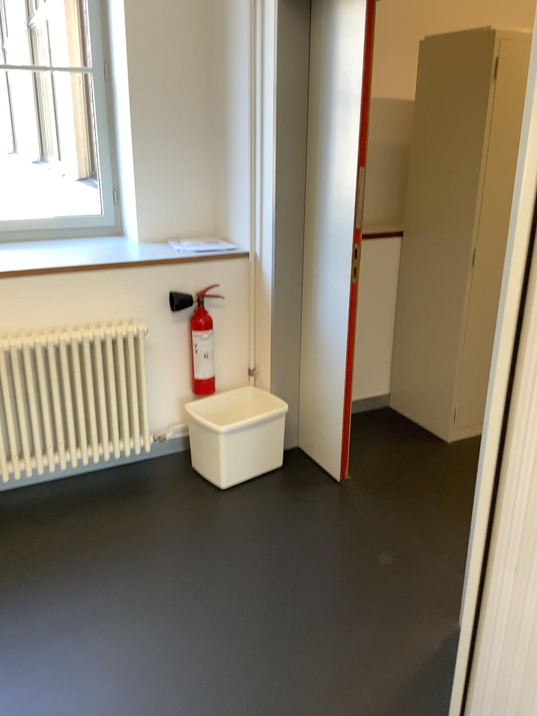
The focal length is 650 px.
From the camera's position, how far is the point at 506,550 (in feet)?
4.07

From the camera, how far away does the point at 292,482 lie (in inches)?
116

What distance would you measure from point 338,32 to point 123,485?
207cm

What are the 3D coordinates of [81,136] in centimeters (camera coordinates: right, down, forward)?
(-95, -112, 331)

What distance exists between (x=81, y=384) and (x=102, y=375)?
3.8 inches

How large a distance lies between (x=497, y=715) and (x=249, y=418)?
1.72m

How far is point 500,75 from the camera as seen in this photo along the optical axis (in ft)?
9.01

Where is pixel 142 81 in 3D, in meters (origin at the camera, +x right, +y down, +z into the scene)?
(-0.59, -1.29, 3.05)

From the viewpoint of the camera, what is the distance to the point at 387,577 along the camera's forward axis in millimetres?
2325

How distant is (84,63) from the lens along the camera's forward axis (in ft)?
10.5

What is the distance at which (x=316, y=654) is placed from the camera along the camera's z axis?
1.99 meters

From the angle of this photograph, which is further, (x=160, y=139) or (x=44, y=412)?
(x=160, y=139)

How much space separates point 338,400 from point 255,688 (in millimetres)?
1334

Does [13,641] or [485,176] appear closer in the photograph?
[13,641]

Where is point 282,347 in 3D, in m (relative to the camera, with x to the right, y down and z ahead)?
(0.07, -0.05, 3.02)

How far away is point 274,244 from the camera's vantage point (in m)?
2.88

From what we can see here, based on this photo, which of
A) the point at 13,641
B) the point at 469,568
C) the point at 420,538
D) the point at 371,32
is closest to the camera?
the point at 469,568

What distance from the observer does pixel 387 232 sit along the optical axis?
362 centimetres

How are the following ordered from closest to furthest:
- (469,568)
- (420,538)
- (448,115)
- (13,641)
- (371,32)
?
(469,568) → (13,641) → (420,538) → (448,115) → (371,32)

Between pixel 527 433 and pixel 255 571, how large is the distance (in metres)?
1.46

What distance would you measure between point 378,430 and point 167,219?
1563mm

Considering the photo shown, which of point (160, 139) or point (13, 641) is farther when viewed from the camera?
point (160, 139)

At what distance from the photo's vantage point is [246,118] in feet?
9.62
